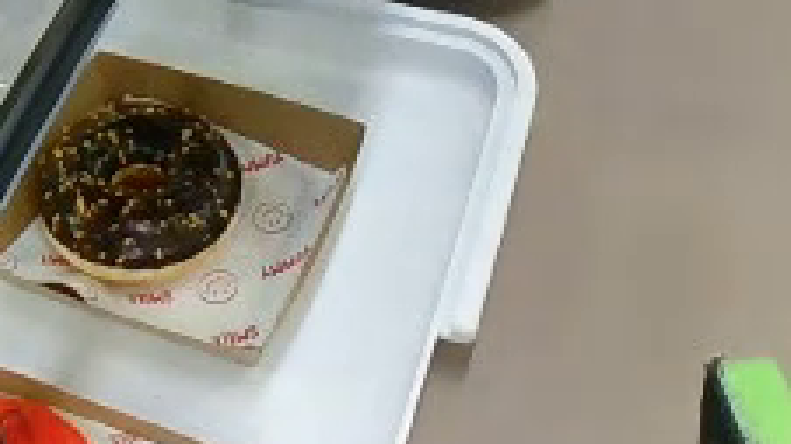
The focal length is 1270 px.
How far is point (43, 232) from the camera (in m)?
0.557
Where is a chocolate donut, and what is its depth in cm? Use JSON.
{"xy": [141, 183], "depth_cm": 56.4}
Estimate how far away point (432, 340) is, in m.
0.513
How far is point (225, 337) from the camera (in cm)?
53.4
